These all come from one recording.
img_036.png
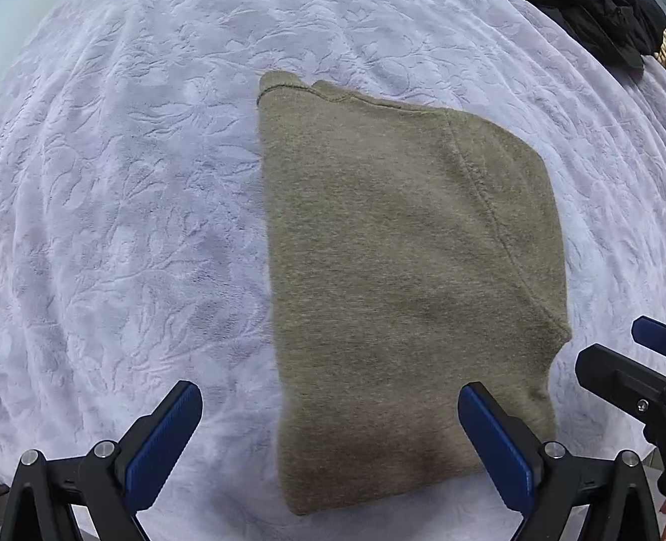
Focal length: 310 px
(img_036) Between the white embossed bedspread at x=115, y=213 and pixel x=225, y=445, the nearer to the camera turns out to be pixel x=225, y=445.
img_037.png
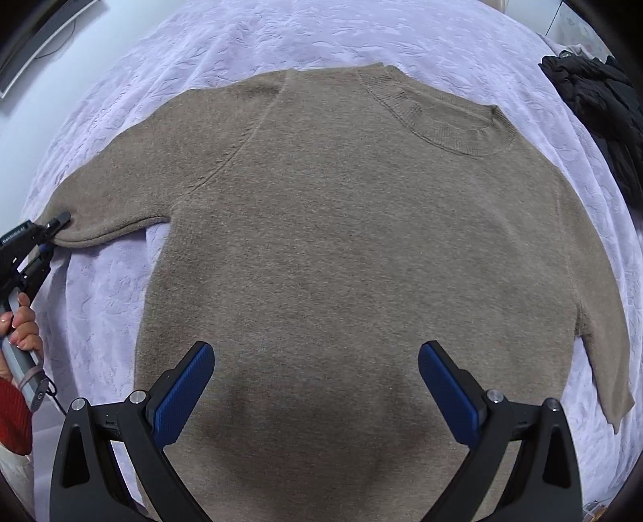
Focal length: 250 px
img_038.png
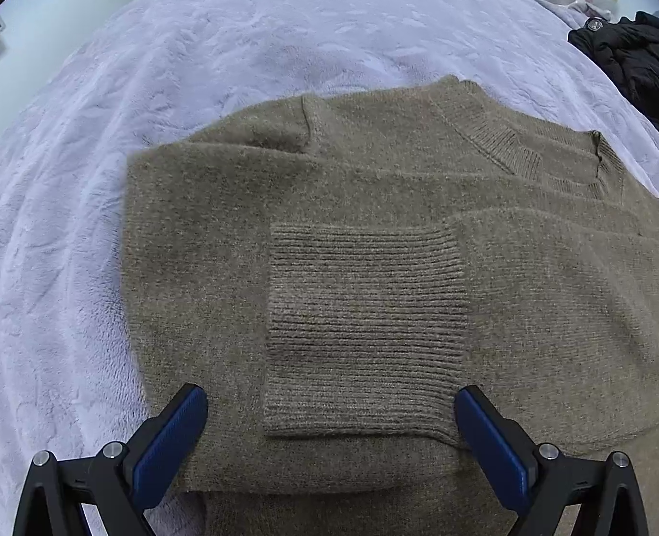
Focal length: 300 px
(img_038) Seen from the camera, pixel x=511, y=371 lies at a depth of 0.09 meters.
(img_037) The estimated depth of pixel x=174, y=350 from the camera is 0.16 meters.
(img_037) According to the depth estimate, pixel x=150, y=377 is 0.15 meters from the camera.
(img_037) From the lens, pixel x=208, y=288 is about 0.17 meters away.
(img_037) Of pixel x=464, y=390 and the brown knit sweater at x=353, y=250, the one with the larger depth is the brown knit sweater at x=353, y=250.
